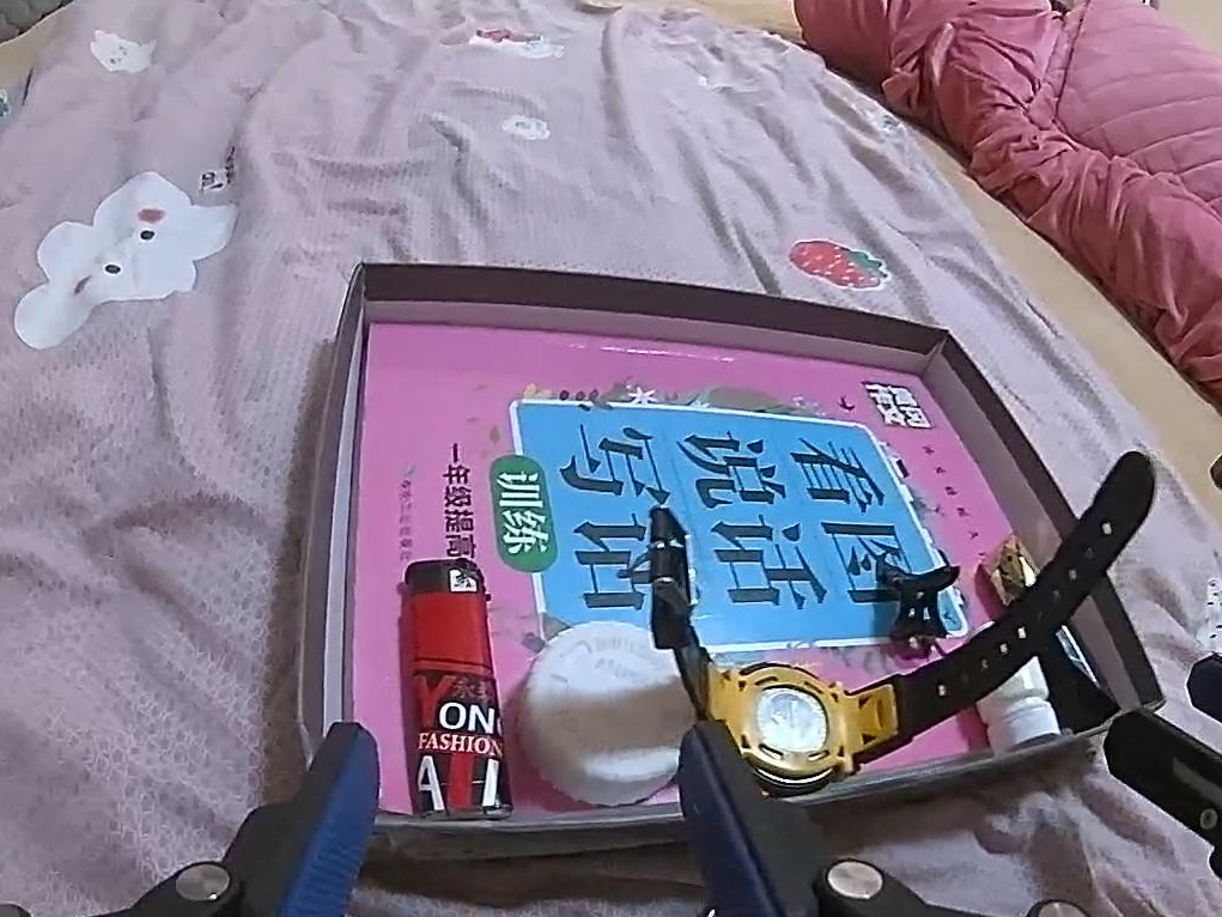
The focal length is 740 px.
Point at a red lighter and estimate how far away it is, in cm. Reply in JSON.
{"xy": [454, 693], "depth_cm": 18.9}
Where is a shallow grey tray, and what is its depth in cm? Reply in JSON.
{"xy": [330, 550], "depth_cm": 20.8}
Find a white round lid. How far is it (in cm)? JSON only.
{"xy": [602, 724], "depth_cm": 18.3}
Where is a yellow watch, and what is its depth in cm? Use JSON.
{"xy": [788, 724], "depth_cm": 19.2}
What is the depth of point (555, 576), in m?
0.232
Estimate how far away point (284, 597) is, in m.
0.213
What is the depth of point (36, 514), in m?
0.212
